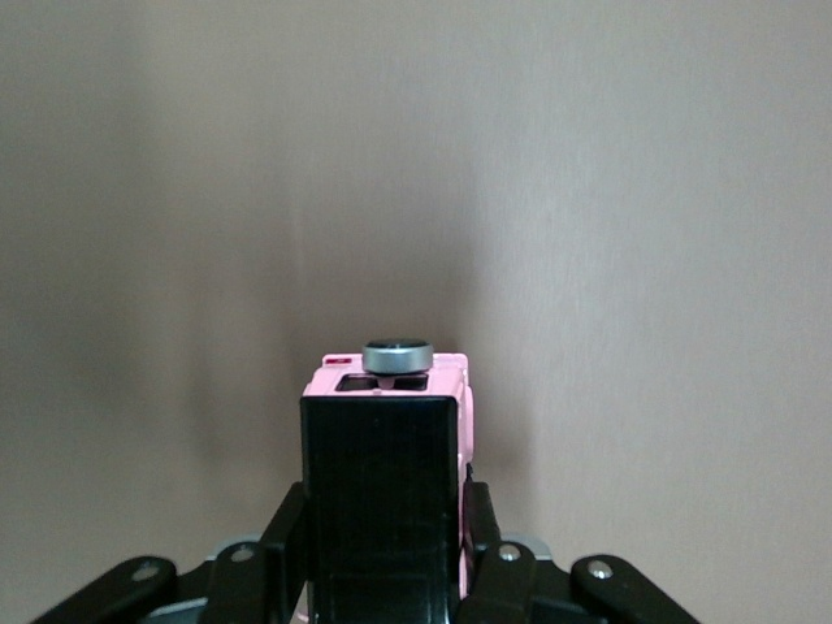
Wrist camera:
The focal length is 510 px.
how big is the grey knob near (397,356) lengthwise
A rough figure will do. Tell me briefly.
2 centimetres or so.

